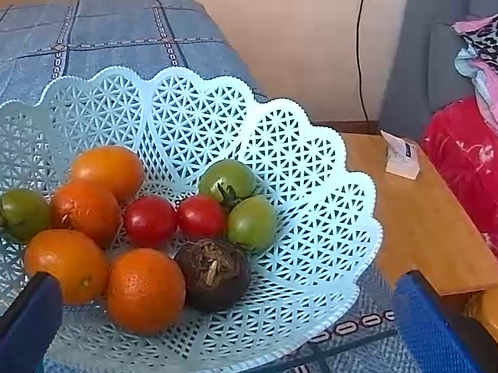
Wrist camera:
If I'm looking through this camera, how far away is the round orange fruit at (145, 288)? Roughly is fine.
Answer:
16 centimetres
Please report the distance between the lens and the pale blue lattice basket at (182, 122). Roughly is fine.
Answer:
28 centimetres
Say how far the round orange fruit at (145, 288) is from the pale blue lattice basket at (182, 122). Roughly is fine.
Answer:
15 centimetres
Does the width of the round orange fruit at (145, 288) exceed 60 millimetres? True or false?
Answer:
False
